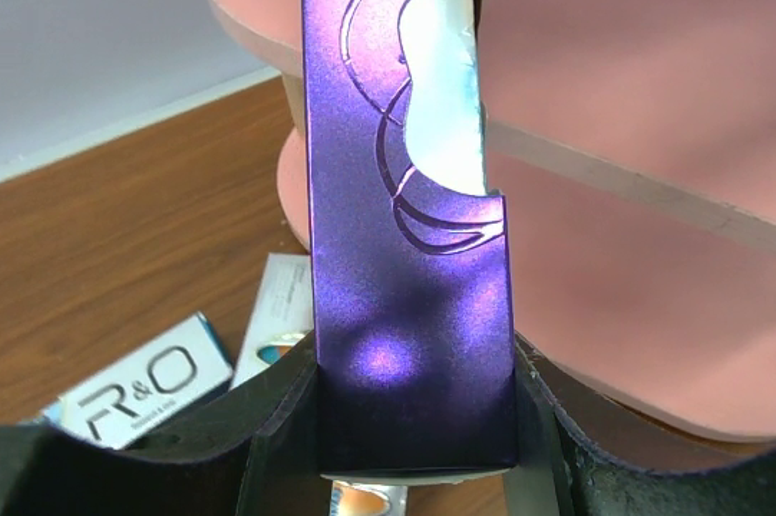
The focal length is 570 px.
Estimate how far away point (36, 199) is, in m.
0.416
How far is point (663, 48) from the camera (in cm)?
21.4
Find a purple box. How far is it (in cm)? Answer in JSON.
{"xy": [413, 318], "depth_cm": 12.0}
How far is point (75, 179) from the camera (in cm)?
42.6
